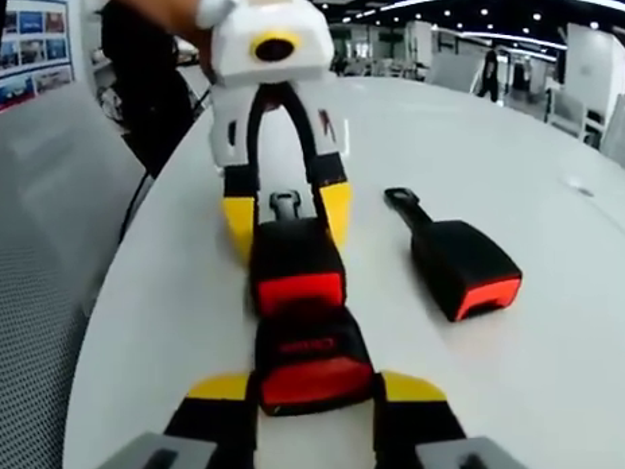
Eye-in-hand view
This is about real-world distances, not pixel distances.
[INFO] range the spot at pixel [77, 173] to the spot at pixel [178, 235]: 13.9 cm.
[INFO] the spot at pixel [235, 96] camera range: 17.1 cm.
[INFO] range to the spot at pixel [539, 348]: 12.0 cm.
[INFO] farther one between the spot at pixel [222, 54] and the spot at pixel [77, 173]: The spot at pixel [77, 173].
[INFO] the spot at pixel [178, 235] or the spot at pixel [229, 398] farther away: The spot at pixel [178, 235].
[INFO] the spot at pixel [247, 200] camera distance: 17.8 cm.
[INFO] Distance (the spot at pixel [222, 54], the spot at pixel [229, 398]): 16.9 cm.
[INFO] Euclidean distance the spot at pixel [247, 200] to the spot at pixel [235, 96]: 7.2 cm.
